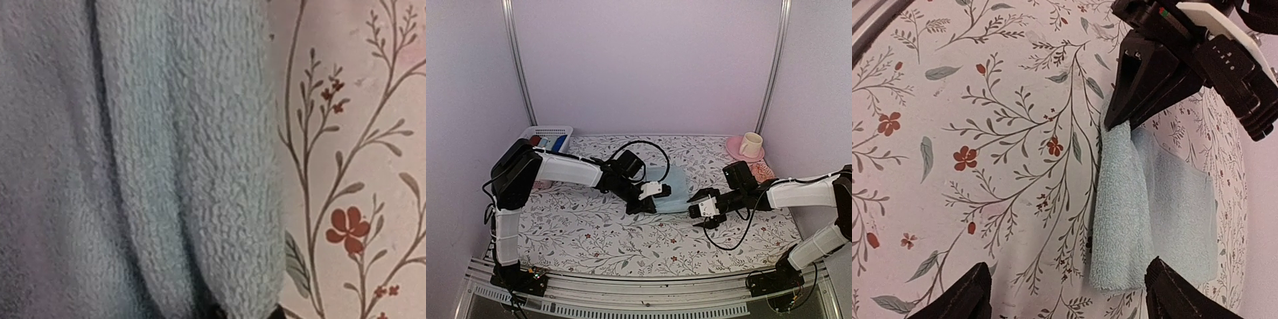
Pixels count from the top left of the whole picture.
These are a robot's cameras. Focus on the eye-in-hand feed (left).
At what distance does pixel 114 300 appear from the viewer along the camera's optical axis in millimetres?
114

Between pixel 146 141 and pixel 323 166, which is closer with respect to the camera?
pixel 146 141

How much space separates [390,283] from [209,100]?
8.8 cm

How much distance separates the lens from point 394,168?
12.8cm

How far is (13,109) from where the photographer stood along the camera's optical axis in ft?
0.415

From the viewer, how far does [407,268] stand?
0.400 feet

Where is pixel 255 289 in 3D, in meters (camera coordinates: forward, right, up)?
(0.087, 0.009, -0.030)

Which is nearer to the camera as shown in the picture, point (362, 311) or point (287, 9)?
point (362, 311)

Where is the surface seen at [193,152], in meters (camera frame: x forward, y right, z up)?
(0.092, -0.005, 0.001)

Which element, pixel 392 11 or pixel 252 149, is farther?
pixel 392 11

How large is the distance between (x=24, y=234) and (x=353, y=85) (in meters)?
0.126

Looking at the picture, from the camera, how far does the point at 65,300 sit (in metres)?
0.116

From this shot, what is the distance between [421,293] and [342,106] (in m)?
0.072

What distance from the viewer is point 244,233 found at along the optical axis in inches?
3.52

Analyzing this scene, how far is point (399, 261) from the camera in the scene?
12.3 cm

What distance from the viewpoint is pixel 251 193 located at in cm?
9.1

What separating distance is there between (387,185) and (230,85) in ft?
0.234

